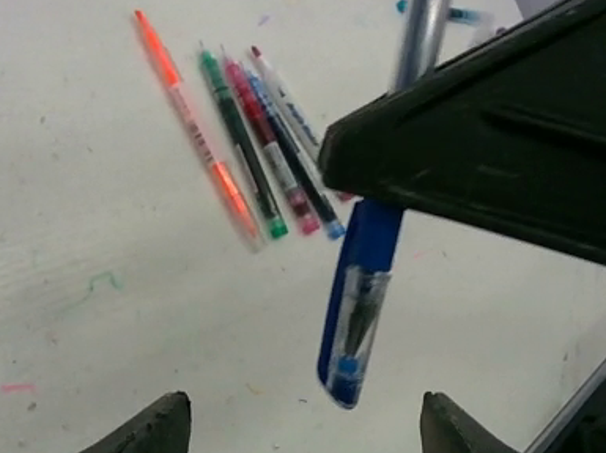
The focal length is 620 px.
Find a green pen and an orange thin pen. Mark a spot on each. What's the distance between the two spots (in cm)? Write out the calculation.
Green pen: pixel (249, 159), depth ≈ 35.4 cm
Orange thin pen: pixel (218, 167), depth ≈ 33.9 cm
Difference across the image ≈ 1.7 cm
Depth difference = 35.4 - 33.9 = 1.5 cm
Straight-line distance = √(difference across the image² + depth difference²) = √(1.7² + 1.5²) = 2.3 cm
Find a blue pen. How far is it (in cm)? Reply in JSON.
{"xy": [361, 280], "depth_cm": 14.3}
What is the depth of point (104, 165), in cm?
30.1
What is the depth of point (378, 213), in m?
0.136
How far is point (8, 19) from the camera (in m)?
0.287
